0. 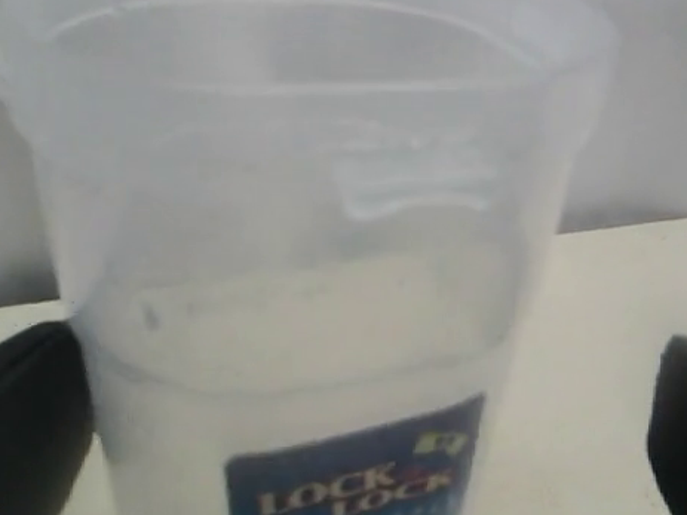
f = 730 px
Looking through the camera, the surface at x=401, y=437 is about 0.103 metres away.
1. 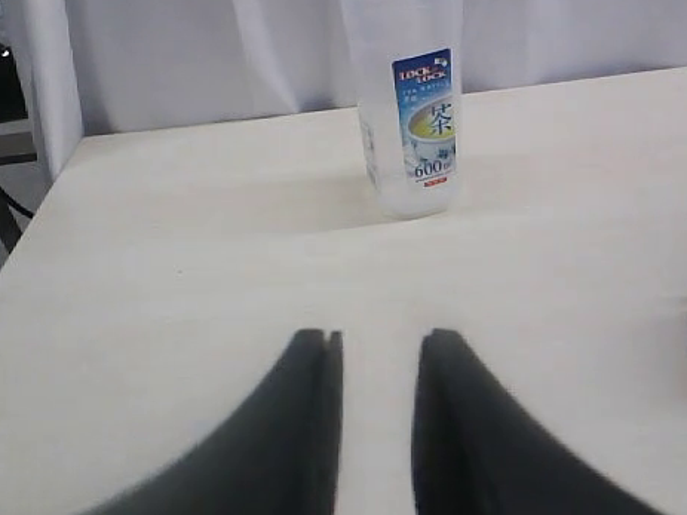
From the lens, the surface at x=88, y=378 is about 0.416 metres away.
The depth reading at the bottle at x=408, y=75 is 0.446 metres.
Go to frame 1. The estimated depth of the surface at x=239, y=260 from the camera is 0.493 metres.
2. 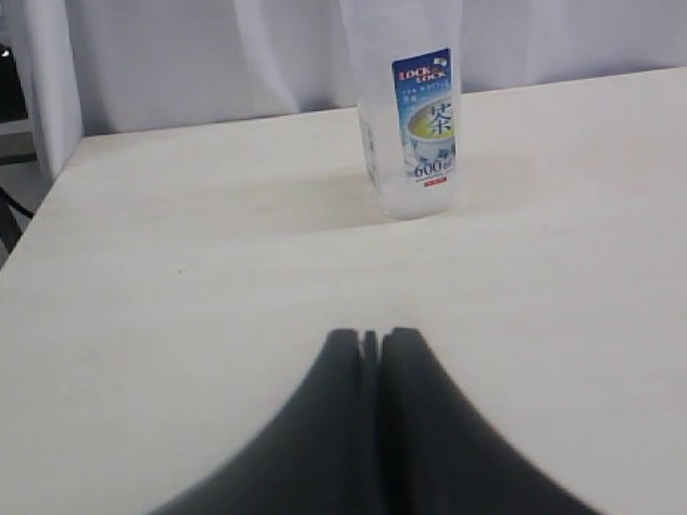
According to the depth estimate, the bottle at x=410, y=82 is 0.448 metres from the camera.
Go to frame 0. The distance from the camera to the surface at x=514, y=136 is 0.336 metres.
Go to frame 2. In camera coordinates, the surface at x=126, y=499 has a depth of 0.346 metres.
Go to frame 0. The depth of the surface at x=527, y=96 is 0.327 metres.
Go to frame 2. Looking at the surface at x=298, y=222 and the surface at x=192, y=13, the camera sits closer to the surface at x=298, y=222.
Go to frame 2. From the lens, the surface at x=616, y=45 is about 0.658 metres away.
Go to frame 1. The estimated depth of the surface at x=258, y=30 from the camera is 0.631 metres.
